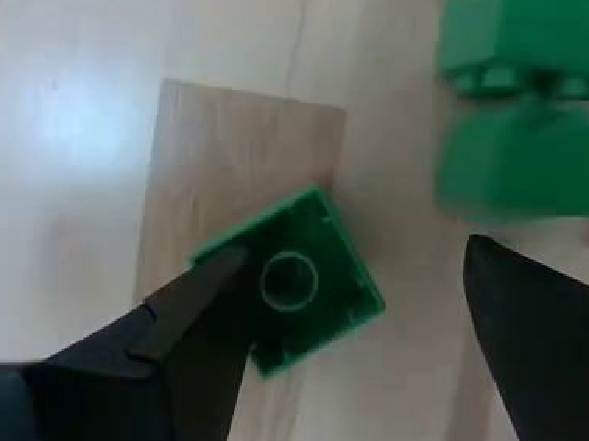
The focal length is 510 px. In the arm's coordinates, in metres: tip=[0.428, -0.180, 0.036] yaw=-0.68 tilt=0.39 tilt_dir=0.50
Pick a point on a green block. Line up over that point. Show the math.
Green block: at (318, 293)
Spot straight below the gripper: (351, 261)
Gap right in the picture ≈ -0.008 m
Gap up in the picture ≈ -0.008 m
Picture right, in the arm's axes = (cos(yaw), sin(yaw)) = (cos(-0.68), sin(-0.68)) = (0.778, -0.629)
Picture up, in the arm's axes = (-sin(yaw), cos(yaw)) = (0.629, 0.778)
Move = gap right * picture right + gap up * picture up = -0.008 * (0.778, -0.629) + (-0.008) * (0.629, 0.778) = (-0.011, -0.001) m
Goal = tip + move = (0.428, -0.180) + (-0.011, -0.001) = (0.417, -0.181) m
Length of the move = sqrt((-0.011)^2 + (-0.001)^2) = 0.011 m
Lined up before moving (within 0.02 m)? 0.011 < 0.02, so yes
